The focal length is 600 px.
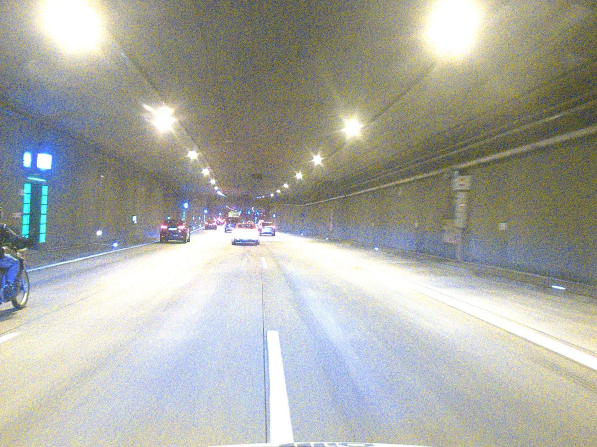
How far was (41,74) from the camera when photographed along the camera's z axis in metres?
16.1

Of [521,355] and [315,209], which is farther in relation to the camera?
[315,209]

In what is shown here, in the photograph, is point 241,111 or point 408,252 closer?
point 241,111

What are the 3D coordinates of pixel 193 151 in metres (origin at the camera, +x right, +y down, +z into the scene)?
(-5.77, -3.74, 32.89)

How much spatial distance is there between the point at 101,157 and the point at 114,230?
5541 mm

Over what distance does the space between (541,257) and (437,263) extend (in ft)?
20.1

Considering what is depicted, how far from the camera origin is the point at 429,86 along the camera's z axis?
613 inches

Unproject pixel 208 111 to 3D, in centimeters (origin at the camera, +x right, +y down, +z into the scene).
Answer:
(-309, -367, 2072)

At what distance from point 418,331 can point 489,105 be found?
1093 cm

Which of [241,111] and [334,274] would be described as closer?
[334,274]

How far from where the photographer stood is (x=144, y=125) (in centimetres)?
2455

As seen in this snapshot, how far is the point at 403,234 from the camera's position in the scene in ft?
104

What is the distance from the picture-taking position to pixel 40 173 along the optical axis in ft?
75.7

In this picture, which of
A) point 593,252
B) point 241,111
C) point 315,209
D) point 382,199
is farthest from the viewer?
point 315,209

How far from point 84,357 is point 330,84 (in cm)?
1077

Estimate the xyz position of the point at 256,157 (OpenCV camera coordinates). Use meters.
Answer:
(-2.46, -3.67, 35.25)

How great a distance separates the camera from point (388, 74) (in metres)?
14.6

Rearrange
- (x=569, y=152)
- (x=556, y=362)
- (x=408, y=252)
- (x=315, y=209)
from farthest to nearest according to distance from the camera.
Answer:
(x=315, y=209), (x=408, y=252), (x=569, y=152), (x=556, y=362)

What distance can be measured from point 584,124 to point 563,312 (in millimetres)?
5462

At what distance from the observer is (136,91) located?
17.8 m

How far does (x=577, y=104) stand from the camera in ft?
46.5

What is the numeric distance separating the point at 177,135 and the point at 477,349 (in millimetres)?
21473

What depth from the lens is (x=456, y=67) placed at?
1361cm
